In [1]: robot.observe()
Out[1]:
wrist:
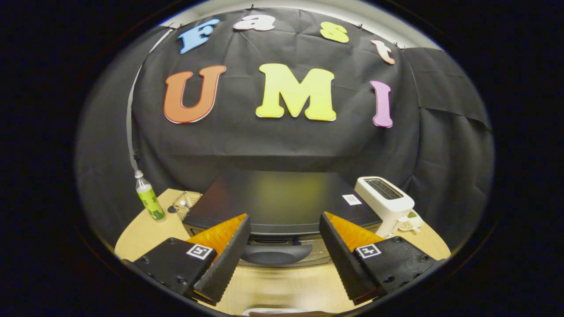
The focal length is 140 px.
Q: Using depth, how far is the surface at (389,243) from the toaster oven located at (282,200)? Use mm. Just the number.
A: 187
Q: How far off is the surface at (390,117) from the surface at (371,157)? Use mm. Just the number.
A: 267
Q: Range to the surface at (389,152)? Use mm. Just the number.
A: 615
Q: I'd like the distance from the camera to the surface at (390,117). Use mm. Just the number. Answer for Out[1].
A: 559
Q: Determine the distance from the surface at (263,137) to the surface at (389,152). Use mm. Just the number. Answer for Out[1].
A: 638
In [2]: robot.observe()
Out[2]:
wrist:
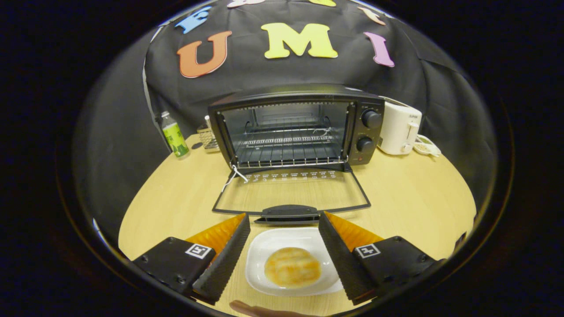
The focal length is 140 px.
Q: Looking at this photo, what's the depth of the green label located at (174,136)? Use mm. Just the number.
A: 356
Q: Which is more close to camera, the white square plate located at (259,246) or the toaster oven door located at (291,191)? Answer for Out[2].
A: white square plate
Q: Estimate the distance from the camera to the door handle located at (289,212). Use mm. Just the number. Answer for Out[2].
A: 183
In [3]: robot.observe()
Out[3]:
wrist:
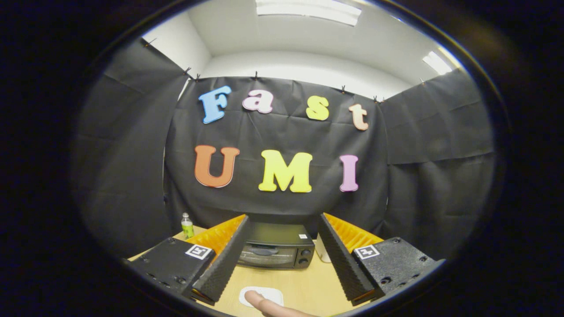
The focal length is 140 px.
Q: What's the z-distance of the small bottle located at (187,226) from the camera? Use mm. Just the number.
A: 494
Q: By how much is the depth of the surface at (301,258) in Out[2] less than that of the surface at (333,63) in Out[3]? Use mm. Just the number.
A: 987
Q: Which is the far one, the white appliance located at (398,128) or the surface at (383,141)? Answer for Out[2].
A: surface at (383,141)
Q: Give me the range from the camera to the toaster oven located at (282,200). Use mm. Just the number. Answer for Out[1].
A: 233
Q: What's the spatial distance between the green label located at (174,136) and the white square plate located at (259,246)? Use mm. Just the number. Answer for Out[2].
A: 441
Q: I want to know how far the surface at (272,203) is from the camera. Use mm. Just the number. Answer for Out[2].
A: 243
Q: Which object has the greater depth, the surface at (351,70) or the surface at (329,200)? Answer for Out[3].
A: surface at (351,70)
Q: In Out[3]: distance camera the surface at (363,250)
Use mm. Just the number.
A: 62
